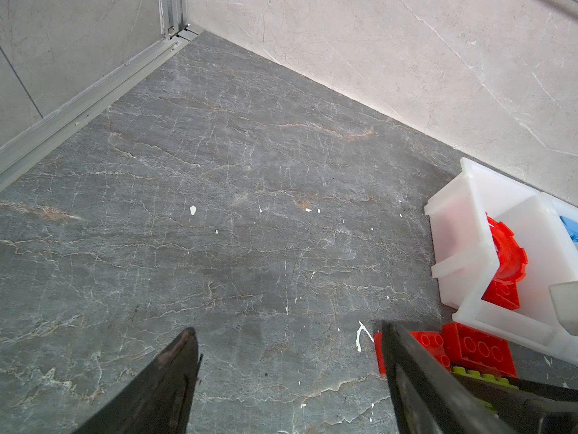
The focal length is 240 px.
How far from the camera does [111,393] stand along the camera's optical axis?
0.175 meters

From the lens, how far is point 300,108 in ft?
1.284

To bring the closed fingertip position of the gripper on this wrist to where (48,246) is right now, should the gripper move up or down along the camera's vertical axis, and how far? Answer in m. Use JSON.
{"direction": "up", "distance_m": 0.024}

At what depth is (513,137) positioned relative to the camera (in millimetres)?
457

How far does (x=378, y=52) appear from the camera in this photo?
0.414 m

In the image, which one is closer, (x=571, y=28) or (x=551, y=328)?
(x=551, y=328)

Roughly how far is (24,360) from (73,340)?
26 mm

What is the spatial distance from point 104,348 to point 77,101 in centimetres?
32.5

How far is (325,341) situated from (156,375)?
7.28 inches

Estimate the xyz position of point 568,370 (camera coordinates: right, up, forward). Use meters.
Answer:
(0.329, -0.168, 0.286)

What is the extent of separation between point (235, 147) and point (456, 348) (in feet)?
1.048

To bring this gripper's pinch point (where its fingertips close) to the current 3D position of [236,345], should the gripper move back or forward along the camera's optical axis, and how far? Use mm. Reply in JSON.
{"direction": "forward", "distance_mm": 112}

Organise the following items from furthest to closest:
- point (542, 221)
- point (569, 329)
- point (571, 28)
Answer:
1. point (571, 28)
2. point (542, 221)
3. point (569, 329)

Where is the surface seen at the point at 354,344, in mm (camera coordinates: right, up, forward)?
(63, -112, 235)

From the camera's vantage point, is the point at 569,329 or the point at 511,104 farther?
the point at 511,104

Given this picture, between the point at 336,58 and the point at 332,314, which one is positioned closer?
the point at 332,314

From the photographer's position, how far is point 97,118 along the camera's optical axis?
27.8cm

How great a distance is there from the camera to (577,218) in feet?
1.057

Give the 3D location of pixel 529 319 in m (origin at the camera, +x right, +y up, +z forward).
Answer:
(0.248, -0.099, 0.249)

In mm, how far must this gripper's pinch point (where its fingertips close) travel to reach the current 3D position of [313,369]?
142

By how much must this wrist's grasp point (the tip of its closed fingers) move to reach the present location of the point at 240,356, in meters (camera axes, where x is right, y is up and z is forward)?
(-0.041, -0.059, 0.109)

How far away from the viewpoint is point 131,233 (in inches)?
9.02

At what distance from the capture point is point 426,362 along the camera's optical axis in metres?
0.072

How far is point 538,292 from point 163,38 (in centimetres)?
68.0

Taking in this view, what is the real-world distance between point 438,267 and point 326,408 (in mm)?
192

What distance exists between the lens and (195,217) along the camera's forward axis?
25.3 centimetres

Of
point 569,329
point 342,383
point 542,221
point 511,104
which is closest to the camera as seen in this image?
point 569,329
